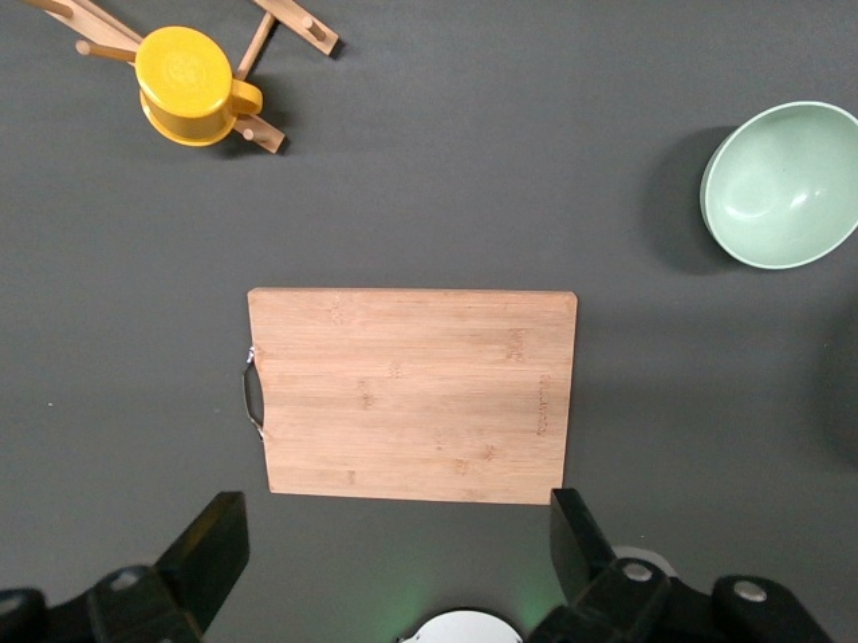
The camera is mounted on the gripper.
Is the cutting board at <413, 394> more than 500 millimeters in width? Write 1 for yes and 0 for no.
0
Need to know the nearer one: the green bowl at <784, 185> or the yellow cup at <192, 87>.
the yellow cup
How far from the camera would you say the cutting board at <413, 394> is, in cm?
54.6 centimeters
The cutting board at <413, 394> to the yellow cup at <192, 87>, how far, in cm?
33.8 centimeters
